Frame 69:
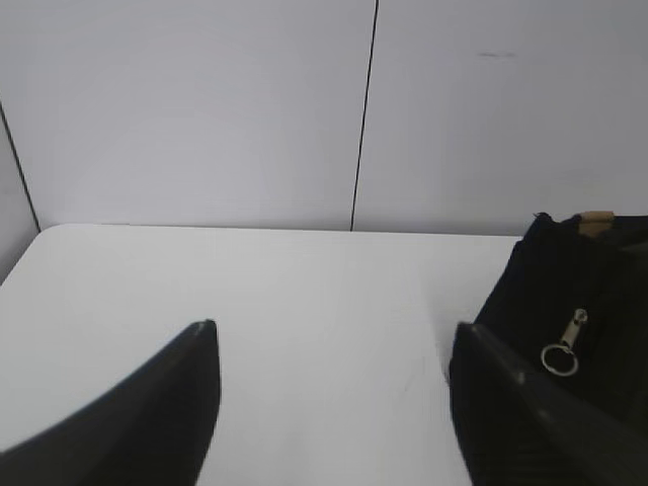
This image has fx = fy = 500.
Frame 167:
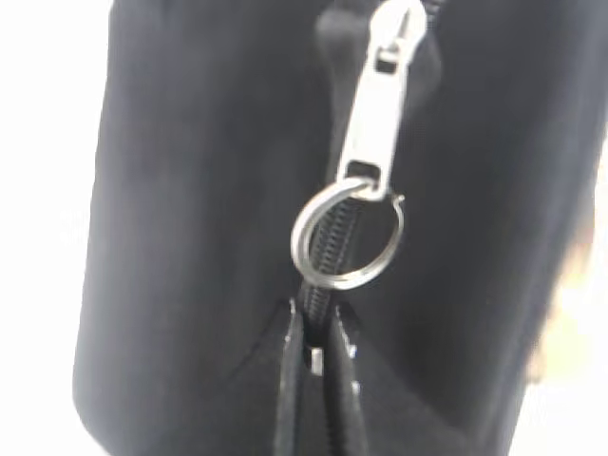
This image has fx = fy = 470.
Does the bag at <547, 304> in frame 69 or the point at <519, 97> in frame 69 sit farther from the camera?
the point at <519, 97> in frame 69
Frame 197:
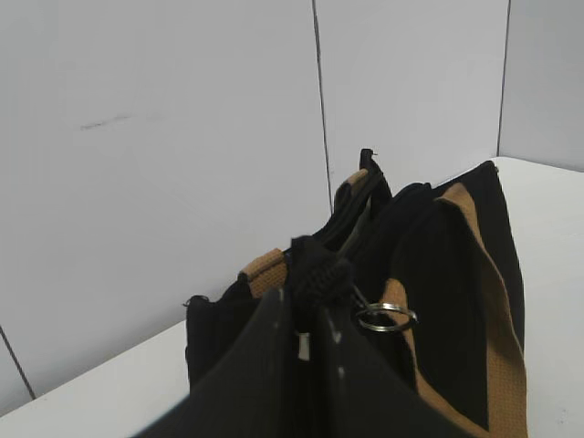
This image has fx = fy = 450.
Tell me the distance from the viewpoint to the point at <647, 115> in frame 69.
roughly 583 mm
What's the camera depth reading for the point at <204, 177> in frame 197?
roughly 487 mm
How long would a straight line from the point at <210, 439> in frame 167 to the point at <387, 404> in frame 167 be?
roughly 28 mm
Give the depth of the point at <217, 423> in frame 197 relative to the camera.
roughly 63 mm
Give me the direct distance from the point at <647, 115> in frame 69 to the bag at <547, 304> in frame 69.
roughly 360 mm
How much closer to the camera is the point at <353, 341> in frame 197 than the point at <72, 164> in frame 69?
495 mm
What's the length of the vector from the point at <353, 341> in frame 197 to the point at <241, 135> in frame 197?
roughly 427 mm
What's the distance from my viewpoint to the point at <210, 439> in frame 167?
roughly 64 mm
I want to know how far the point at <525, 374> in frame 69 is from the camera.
roughly 93 mm
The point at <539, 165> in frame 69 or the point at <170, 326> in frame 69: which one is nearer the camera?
the point at <170, 326> in frame 69
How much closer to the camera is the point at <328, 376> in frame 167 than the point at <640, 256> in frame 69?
228 mm
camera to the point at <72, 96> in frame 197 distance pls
roughly 385 mm
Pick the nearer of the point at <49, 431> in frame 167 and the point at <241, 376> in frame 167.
the point at <241, 376> in frame 167
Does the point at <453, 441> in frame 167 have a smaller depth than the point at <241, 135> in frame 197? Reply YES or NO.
YES
